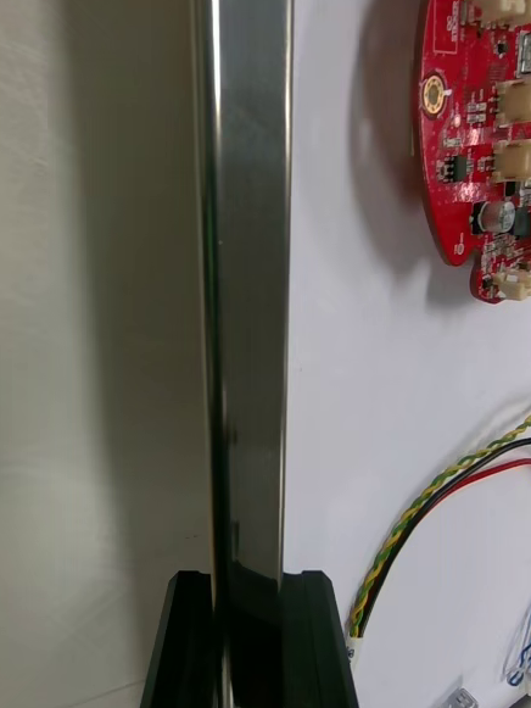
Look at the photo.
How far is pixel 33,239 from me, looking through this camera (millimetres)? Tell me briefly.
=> Estimated at 87 mm.
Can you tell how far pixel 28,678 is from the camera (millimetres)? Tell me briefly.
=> I'd estimate 114 mm.
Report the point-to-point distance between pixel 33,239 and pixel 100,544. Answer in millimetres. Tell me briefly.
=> Around 71 mm, point to point.
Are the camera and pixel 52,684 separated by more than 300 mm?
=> Nope
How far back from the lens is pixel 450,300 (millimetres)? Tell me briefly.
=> I'd estimate 145 mm.
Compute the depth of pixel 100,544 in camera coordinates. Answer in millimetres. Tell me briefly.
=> Somewhere near 113 mm.
